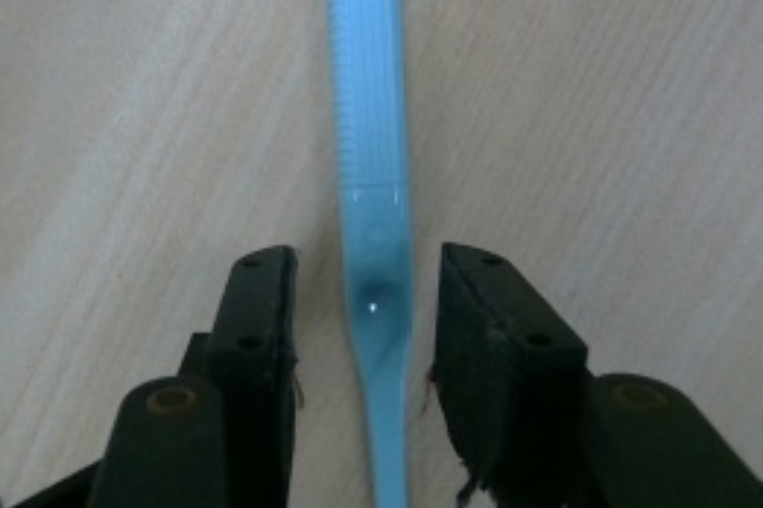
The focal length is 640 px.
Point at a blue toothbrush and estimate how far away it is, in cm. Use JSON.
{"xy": [369, 164], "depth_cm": 10.9}
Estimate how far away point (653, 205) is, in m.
0.122
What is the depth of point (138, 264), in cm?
12.5
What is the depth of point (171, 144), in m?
0.121
